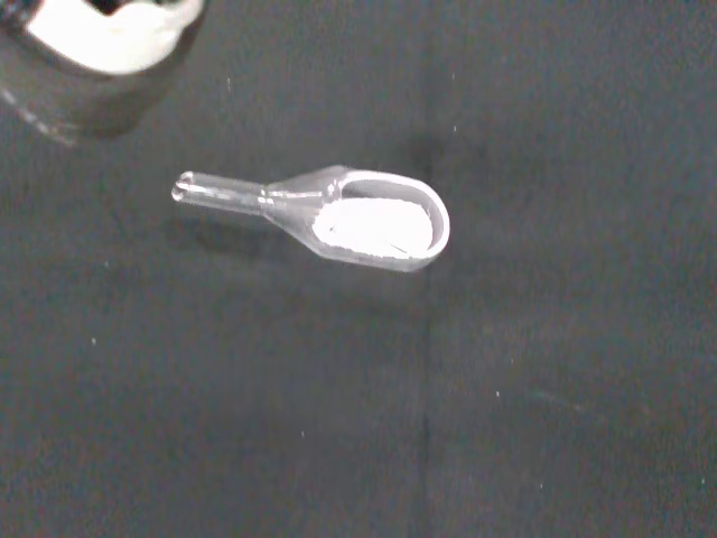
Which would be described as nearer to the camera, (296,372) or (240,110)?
(296,372)

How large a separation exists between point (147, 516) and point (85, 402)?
0.146 feet

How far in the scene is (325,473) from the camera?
0.234 m

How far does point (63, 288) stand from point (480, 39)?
0.703ft

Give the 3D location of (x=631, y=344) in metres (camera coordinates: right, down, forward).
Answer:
(0.104, 0.029, 0.265)

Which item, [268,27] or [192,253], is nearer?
[192,253]

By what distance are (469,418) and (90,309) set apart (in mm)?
143

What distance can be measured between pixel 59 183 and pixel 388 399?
6.05 inches

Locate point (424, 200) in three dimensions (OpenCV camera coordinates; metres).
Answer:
(0.024, -0.027, 0.262)

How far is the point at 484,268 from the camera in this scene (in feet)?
0.896

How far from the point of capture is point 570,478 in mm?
241

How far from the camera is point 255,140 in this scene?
28.9 cm

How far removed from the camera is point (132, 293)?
10.03 inches

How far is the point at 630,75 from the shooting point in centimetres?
32.4

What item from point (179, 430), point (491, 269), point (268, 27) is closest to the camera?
point (179, 430)

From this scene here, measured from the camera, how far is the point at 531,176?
0.966ft

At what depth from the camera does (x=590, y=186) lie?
0.968 feet

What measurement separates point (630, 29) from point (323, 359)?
0.742 feet

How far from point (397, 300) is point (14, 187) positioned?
0.155 meters

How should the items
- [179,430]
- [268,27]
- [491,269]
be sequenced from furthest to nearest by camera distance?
[268,27], [491,269], [179,430]

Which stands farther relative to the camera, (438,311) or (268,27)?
(268,27)

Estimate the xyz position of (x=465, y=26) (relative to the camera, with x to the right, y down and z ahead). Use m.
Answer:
(0.049, -0.116, 0.328)

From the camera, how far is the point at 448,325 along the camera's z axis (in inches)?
10.28
